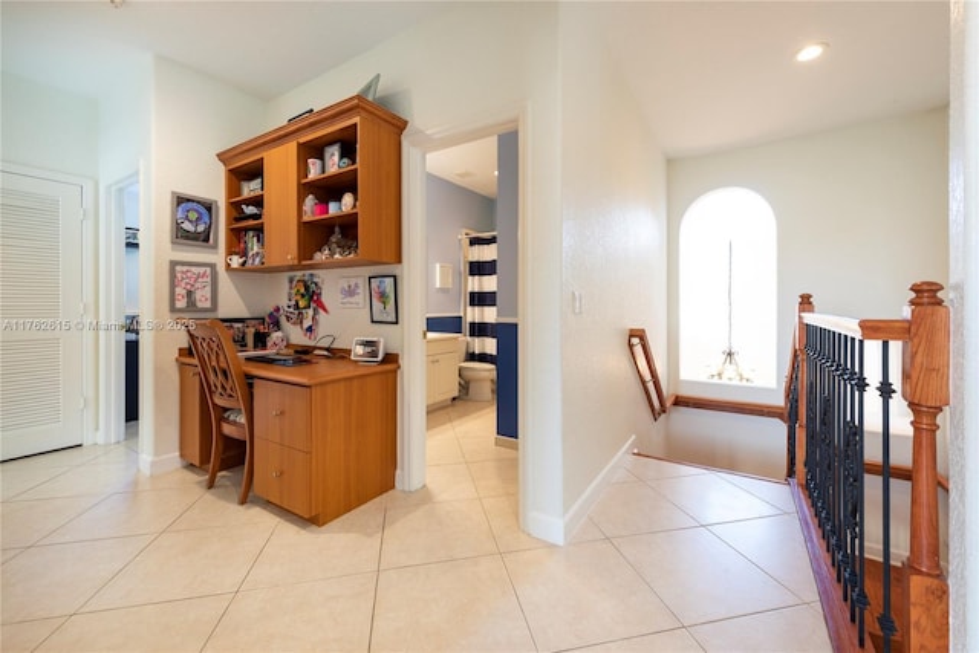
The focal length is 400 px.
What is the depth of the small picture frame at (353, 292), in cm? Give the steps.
Opposite edges: (353, 276), (353, 308)
Physical size ≈ 20.9 cm
Size in pixels = 308 - 276 = 32 px
Distance = focal length * physical size / size in pixels = 400 * 20.9 / 32 = 261.2 cm
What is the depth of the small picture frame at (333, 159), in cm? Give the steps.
Opposite edges: (333, 143), (333, 171)
Physical size ≈ 16.7 cm
Size in pixels = 171 - 143 = 28 px
Distance = focal length * physical size / size in pixels = 400 * 16.7 / 28 = 238.6 cm
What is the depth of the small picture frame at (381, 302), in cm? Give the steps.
Opposite edges: (382, 274), (384, 324)
Physical size ≈ 30.3 cm
Size in pixels = sqrt((384 - 382)^2 + (324 - 274)^2) = 50 px
Distance = focal length * physical size / size in pixels = 400 * 30.3 / 50 = 242.4 cm
